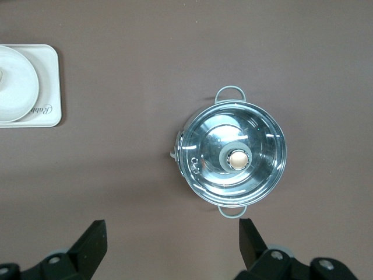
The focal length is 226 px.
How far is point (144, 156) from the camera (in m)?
0.64
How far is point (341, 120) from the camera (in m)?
0.63
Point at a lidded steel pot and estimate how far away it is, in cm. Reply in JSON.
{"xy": [233, 154], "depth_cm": 45.7}
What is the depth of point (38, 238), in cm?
65.5
